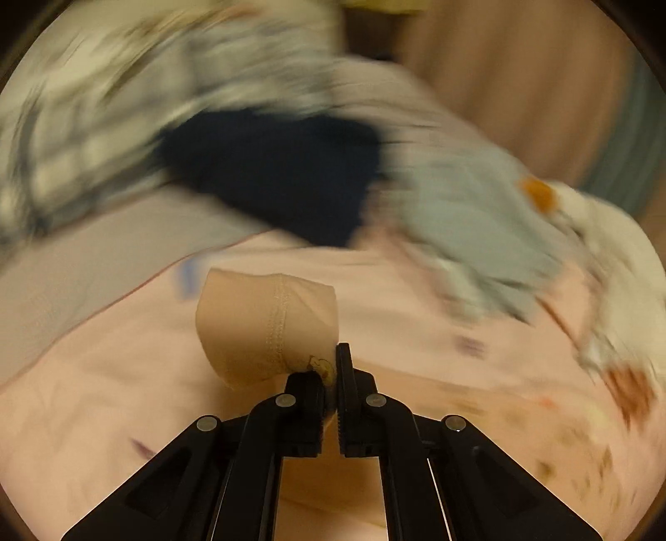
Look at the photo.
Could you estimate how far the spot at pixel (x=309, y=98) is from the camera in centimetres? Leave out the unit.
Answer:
44.0
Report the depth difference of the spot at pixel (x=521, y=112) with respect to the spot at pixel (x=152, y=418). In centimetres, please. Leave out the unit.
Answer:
53.6
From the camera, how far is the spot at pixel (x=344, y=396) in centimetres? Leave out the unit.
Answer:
7.9
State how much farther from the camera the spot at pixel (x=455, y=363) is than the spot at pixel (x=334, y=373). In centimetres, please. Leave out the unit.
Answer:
12.7
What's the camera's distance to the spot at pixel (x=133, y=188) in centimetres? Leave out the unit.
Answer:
24.6
